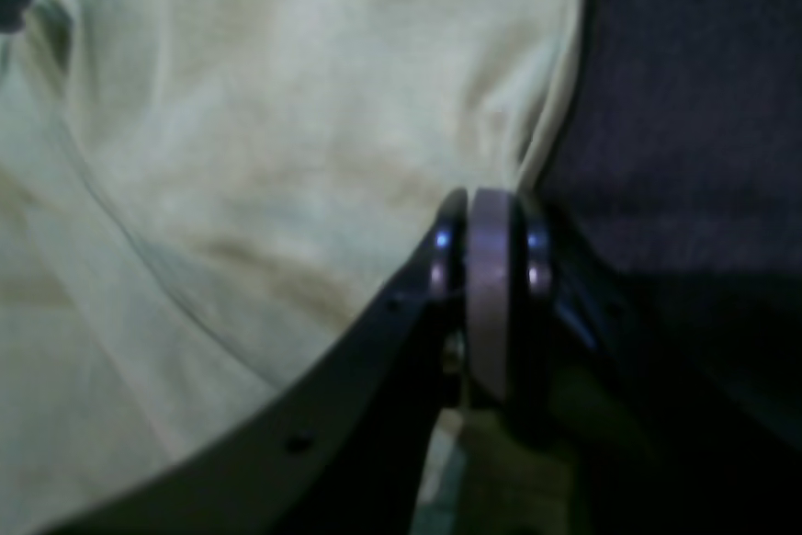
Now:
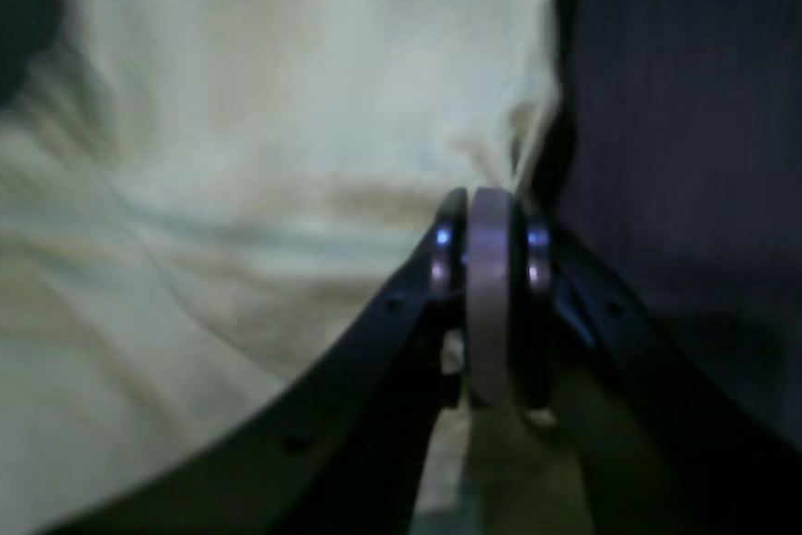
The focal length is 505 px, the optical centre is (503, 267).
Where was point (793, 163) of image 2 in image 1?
out of view
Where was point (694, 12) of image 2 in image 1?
out of view
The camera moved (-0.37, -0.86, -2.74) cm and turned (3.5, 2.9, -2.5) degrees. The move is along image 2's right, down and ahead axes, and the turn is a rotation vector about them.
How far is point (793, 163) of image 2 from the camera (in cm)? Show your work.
In image 1: out of view, so can't triangulate
Estimated depth ≈ 13.3 cm
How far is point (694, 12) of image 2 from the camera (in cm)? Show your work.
In image 1: out of view, so can't triangulate
Estimated depth ≈ 13.9 cm
